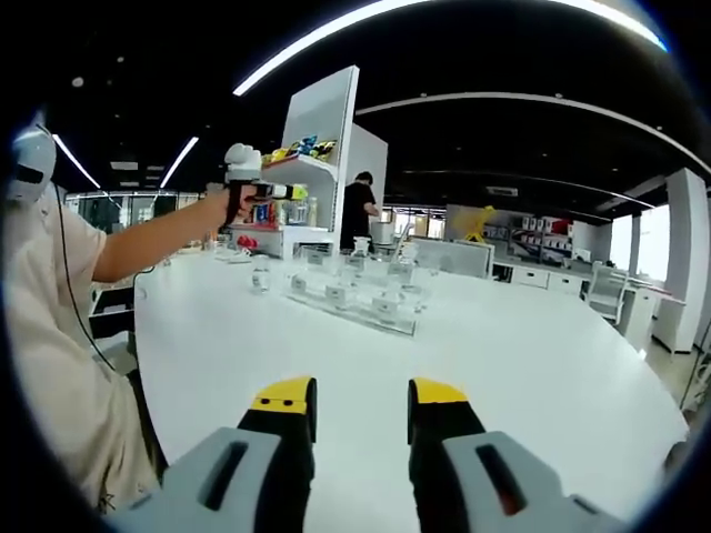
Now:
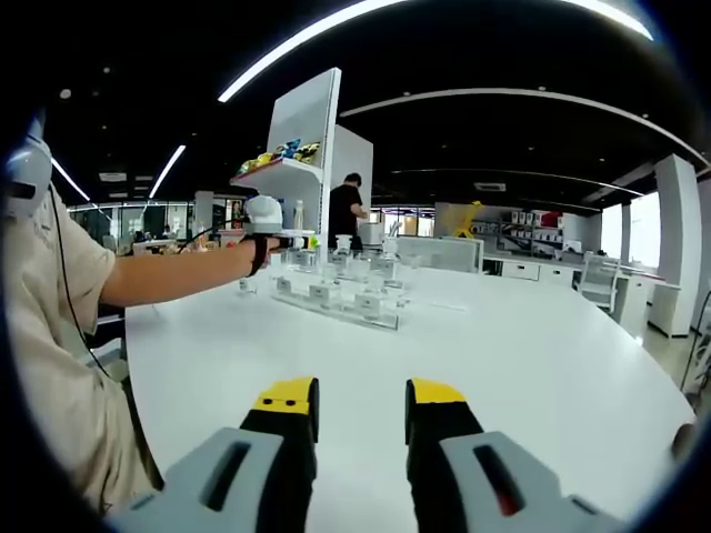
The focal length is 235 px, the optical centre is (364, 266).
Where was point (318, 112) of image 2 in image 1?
[335, 109]
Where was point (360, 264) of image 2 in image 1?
[377, 267]
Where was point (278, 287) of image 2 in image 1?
[292, 285]
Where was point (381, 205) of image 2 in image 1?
[393, 205]
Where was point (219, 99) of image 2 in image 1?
[234, 92]
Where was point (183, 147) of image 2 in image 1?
[196, 139]
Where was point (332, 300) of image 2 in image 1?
[348, 302]
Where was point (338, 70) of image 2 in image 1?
[356, 68]
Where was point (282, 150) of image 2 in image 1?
[298, 146]
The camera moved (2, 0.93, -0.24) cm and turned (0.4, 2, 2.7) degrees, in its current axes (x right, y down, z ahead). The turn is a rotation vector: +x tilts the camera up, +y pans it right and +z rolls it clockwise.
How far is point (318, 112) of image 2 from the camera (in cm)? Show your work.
Same point in image 1: (335, 109)
Lens distortion: too large to triangulate
Estimated depth ≈ 126.6 cm
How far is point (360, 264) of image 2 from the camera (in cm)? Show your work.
Same point in image 1: (377, 267)
Lens distortion: small
Without the rotation = (377, 267) rotated by (-0.4, -2, -2.7) degrees = (369, 268)
Disparity in x = 369 − 360 = 9 px, too small to triangulate
Estimated depth ≈ 47.1 cm
